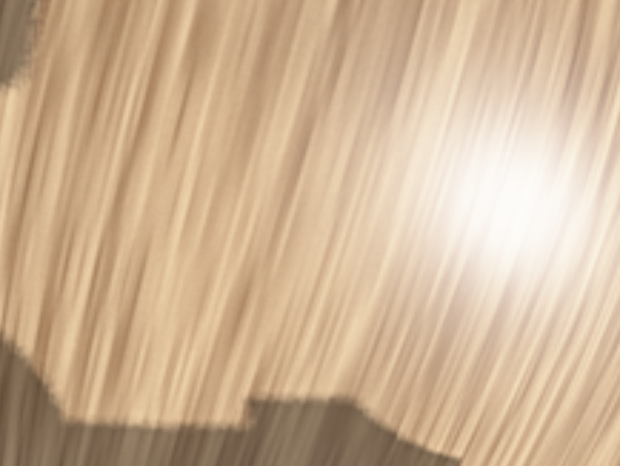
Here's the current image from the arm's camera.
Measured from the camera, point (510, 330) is 11 centimeters away.
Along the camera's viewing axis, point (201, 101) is 10 centimeters out.
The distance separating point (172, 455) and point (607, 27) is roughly 11 centimeters.
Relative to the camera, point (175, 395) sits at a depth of 11 centimeters.
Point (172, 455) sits 11 centimeters from the camera.
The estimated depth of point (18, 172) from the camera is 9 centimeters.
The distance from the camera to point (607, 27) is 10 centimeters.
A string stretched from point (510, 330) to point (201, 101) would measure 7 centimeters.
